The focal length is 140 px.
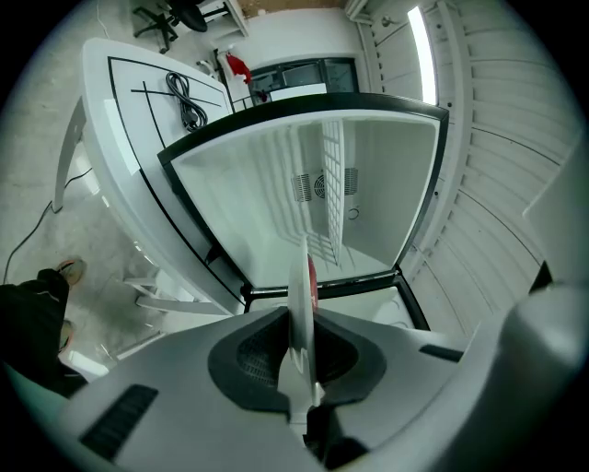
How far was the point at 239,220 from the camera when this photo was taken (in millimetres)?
367

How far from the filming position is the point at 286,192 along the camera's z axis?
0.421m

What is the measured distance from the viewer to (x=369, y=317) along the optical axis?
0.278m

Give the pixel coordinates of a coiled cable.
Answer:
(184, 96)

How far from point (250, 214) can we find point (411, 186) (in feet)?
1.443

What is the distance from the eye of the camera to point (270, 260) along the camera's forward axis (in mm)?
462

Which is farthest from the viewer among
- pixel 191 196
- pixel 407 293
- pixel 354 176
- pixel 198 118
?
pixel 354 176

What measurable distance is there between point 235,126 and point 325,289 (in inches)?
15.29

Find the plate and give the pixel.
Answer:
(299, 323)

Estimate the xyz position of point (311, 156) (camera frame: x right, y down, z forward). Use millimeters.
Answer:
(48, -213, 347)

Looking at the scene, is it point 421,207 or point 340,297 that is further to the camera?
point 340,297

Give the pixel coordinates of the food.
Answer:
(312,276)

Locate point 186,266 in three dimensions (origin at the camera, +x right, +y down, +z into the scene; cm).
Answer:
(-21.8, 6.5, 23.9)

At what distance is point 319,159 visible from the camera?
0.352 m

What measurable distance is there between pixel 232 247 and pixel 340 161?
0.290 metres

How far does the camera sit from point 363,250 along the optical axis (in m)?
0.420

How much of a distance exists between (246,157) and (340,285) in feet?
1.413

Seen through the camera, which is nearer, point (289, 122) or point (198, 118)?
point (289, 122)

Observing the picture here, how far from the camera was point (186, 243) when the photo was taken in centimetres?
24.2

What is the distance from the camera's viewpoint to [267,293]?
14.24 inches
